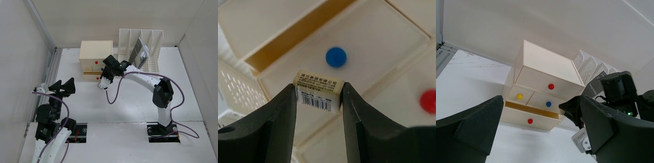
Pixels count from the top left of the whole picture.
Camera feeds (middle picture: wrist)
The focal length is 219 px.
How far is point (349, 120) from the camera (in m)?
0.10
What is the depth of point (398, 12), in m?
0.21
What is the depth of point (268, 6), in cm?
21.0
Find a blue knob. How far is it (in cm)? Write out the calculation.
Position in the image: (335, 56)
Edges: (325, 57), (346, 57)
Span in pixels = 346 - 325 = 21 px
Actual span ≈ 1.9 cm
Distance from the camera = focal length · actual span / span in pixels = 219 · 1.9 / 21 = 19.8 cm
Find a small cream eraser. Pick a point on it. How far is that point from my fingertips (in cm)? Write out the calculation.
Where the fingertips would meet: at (320, 88), depth ≈ 14.9 cm
Small cream eraser: at (318, 90), depth ≈ 13.2 cm
Ahead = object depth - fingertip depth = 13.2 - 14.9 = -1.7 cm
Right of the fingertips ≈ 0.0 cm
Down from the fingertips ≈ -0.1 cm
Total distance = √(ahead² + right² + down²) = √((-1.7)² + 0.0² + (-0.1)²) = 1.7 cm
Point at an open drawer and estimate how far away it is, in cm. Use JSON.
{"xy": [294, 4], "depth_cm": 20.4}
